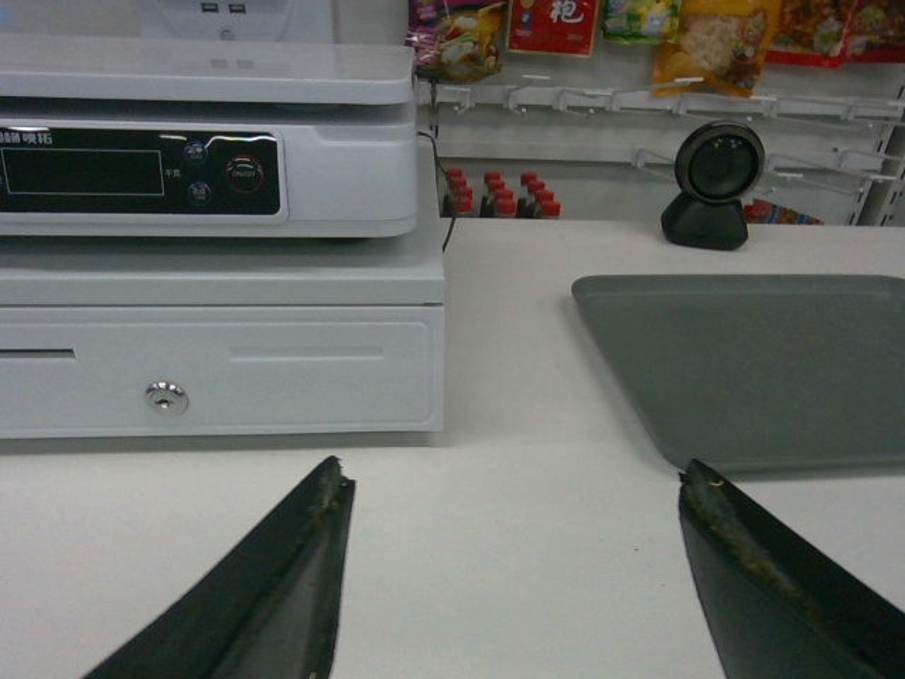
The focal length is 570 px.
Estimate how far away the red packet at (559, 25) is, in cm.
97.9
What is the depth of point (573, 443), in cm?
34.7
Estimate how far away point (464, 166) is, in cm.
112.6
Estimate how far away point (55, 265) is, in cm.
27.6
